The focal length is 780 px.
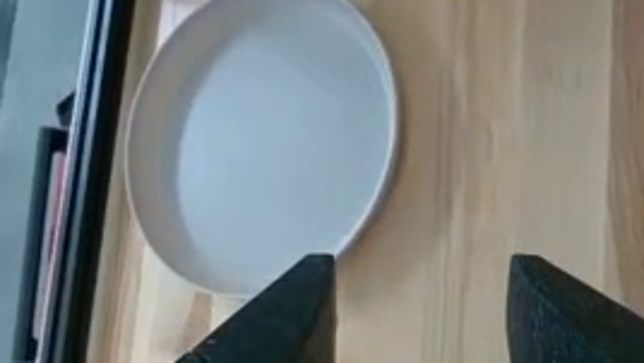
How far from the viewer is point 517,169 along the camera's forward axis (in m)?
0.38

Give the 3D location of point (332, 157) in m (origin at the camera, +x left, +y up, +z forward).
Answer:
(-0.007, 0.014, 0.438)

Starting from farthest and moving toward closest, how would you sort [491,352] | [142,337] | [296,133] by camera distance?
[142,337] > [296,133] > [491,352]

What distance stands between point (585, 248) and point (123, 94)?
321 millimetres

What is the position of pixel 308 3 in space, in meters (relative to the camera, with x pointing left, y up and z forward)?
(0.007, 0.104, 0.454)

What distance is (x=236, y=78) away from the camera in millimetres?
483

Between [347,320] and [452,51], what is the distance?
0.15m

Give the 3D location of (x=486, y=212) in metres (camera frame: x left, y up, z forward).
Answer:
(-0.083, -0.016, 0.388)

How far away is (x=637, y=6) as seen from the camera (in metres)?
0.36

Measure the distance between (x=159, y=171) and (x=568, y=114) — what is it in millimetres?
253

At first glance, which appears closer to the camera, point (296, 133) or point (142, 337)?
point (296, 133)

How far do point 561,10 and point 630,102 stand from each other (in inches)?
2.36

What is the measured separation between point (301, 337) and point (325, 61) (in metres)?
0.38

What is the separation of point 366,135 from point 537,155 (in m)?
0.10

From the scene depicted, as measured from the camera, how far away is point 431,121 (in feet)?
1.35

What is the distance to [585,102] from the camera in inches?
14.62

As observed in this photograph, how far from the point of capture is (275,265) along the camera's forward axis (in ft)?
1.46

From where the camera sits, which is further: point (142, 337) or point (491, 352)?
point (142, 337)

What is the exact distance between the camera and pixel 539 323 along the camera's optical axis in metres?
0.09

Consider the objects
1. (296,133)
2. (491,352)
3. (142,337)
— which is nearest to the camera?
(491,352)

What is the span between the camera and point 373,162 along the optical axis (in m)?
0.42

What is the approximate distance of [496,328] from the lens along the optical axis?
1.237ft
